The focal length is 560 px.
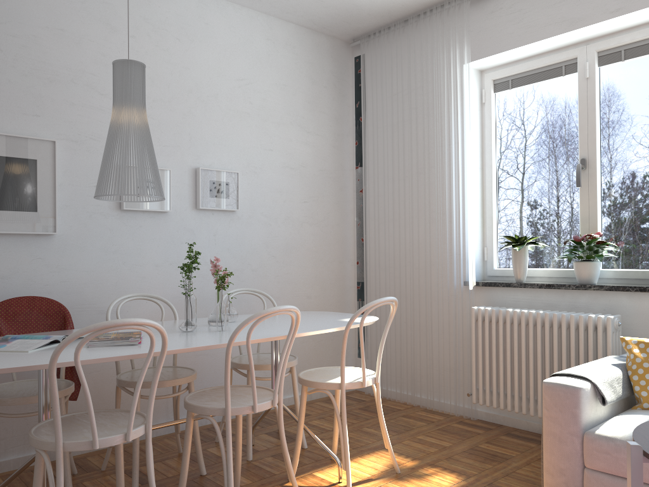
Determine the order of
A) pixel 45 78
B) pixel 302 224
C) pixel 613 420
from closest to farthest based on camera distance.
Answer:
1. pixel 613 420
2. pixel 45 78
3. pixel 302 224

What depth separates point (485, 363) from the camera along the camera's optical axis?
360 centimetres

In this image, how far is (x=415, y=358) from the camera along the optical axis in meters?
4.14

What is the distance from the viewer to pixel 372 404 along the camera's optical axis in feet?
13.9

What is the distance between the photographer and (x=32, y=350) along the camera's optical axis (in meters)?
2.10

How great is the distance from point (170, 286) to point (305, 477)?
1494 millimetres

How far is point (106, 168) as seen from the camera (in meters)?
2.46

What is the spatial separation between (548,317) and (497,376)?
537mm

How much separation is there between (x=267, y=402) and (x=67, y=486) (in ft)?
3.46

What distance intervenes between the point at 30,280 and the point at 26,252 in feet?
0.52

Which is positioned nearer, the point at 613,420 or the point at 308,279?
the point at 613,420

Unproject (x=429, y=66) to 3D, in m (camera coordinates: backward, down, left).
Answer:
(-4.03, -1.34, -0.75)

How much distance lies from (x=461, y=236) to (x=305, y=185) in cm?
129

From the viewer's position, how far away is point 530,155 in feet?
12.5

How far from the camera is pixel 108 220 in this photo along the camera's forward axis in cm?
335

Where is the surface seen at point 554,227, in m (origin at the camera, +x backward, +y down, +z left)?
(-3.70, -0.17, -1.52)

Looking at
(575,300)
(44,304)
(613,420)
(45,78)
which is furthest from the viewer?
(575,300)

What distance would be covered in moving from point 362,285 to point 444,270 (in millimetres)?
890

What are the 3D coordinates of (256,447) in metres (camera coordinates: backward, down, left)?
(-3.30, 1.14, 0.40)

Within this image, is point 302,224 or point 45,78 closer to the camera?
point 45,78

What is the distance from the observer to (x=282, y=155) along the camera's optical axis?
4.23 m

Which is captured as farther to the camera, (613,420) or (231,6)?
(231,6)

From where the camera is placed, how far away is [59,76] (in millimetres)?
3178
